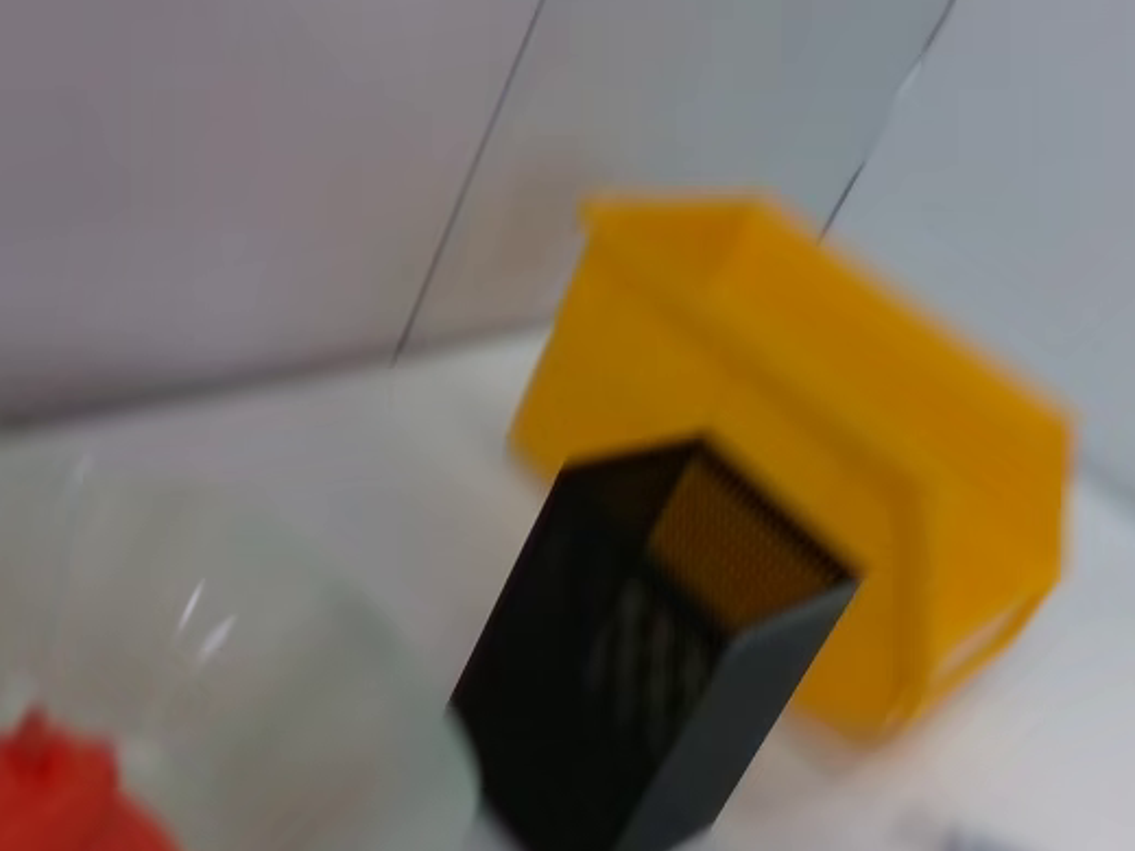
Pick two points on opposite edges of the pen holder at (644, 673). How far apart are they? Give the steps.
True size ≈ 9.4 cm
Edge pixels: (506, 581), (762, 740)
Size in the image = √((762 - 506)² + (740 - 581)²) = 301 px
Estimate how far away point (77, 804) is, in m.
0.264
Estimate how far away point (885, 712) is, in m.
0.473
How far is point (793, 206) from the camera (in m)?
0.849
